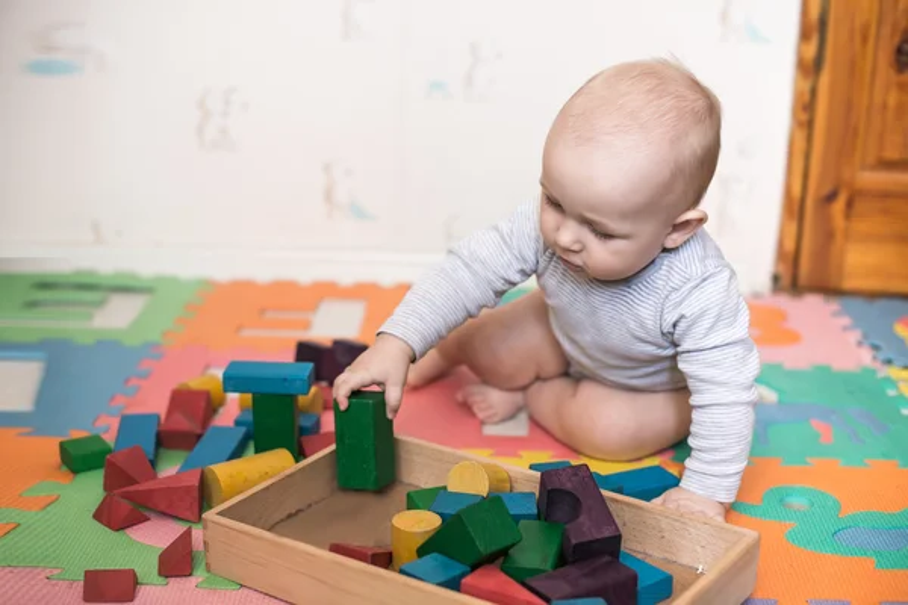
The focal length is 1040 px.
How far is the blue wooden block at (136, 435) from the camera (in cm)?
122.1
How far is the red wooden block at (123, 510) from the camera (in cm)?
106.2
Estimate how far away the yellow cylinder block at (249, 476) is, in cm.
109.2
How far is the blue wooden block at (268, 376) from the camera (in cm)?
112.0
